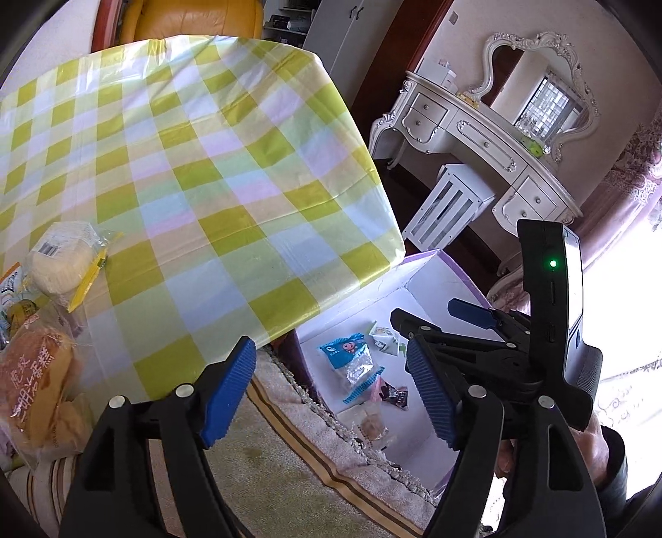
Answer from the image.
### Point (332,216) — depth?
30.9cm

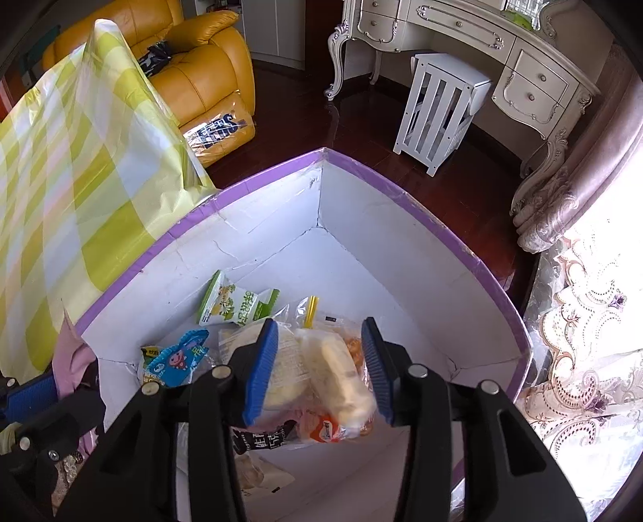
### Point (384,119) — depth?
115.6cm

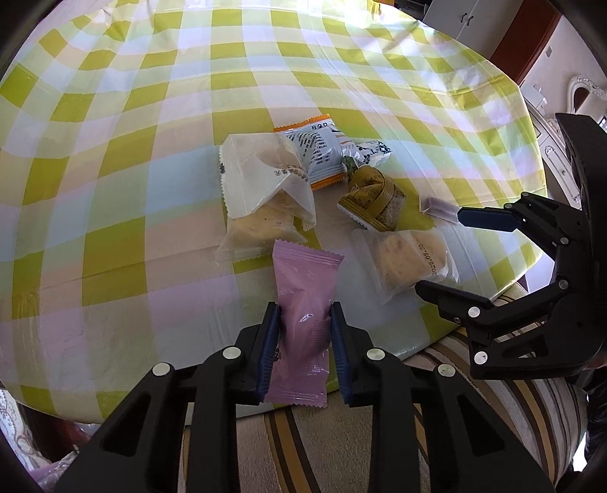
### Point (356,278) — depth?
14.8cm

